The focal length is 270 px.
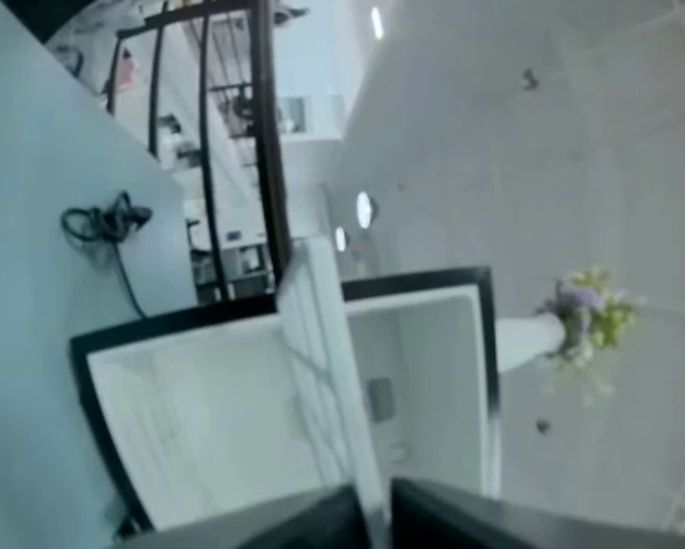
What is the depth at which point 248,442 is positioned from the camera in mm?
399

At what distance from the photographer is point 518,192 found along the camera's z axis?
2348mm

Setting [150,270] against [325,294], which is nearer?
[325,294]

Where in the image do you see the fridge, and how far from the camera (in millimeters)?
[281, 400], 417 millimeters

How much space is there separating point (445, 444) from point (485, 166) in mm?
2952

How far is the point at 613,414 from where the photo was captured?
4.943 ft

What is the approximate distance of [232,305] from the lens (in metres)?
0.239

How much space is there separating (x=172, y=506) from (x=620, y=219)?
9.116 ft

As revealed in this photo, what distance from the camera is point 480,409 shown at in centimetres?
26.2

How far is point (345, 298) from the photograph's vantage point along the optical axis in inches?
10.01

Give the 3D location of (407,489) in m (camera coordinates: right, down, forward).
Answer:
(0.022, 0.075, 0.076)

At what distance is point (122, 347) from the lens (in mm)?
218

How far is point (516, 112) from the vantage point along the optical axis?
2126 millimetres

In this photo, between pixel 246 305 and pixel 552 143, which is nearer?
pixel 246 305

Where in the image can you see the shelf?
(325, 356)

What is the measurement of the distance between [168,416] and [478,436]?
1.305 ft

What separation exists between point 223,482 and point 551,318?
65.1cm

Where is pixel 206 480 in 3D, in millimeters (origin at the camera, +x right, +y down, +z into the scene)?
(-225, 304, 332)

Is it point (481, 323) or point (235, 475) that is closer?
point (481, 323)
